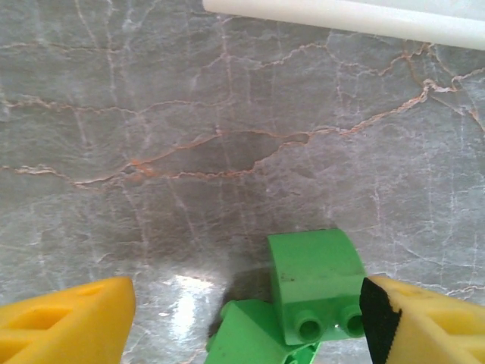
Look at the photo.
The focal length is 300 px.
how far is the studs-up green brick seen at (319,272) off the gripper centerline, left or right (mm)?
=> 27 millimeters to the right
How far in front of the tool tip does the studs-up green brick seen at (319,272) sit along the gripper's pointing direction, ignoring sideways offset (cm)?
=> around 1.1 centimeters
